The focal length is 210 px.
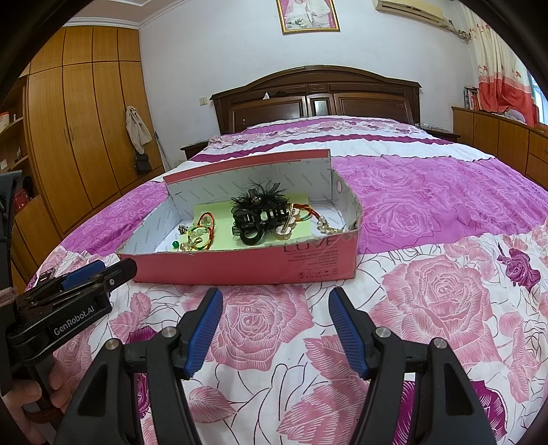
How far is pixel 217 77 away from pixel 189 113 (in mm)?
500

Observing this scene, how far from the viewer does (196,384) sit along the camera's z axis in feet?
0.38

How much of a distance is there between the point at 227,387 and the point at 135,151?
2401 millimetres

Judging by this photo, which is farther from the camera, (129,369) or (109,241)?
(109,241)

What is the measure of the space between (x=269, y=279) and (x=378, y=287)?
0.10 m

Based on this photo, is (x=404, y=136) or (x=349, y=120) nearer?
(x=404, y=136)

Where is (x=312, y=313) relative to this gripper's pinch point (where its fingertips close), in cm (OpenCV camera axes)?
(2.9, 2.4, 3.1)

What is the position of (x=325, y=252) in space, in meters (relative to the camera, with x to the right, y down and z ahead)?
(0.041, 0.012, 0.167)

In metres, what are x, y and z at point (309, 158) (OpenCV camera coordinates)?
(0.047, -0.107, 0.268)

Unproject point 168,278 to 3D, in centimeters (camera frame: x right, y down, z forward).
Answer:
(-11.6, 4.5, 20.6)

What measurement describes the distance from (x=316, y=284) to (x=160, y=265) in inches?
6.19

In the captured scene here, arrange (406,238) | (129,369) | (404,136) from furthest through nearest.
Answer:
(404,136), (406,238), (129,369)

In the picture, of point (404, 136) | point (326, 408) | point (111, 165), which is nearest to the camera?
point (326, 408)

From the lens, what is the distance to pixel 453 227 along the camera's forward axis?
201 mm

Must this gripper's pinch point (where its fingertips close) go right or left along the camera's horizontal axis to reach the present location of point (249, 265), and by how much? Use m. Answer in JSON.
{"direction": "left", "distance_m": 0.023}

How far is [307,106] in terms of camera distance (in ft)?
5.24

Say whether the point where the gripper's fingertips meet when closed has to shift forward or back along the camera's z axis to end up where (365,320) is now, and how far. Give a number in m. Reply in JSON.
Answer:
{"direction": "back", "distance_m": 0.047}

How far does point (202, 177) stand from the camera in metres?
0.30

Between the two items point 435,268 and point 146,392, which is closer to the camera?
point 146,392

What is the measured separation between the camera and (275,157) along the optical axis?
0.900 ft

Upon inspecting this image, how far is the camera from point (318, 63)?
55.58 inches

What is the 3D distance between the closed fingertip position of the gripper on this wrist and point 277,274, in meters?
0.05

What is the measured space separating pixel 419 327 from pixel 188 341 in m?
0.15

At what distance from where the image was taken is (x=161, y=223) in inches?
11.90

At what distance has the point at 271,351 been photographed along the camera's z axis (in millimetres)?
137

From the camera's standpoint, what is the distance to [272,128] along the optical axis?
139.8 centimetres

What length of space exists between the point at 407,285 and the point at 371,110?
1915 mm
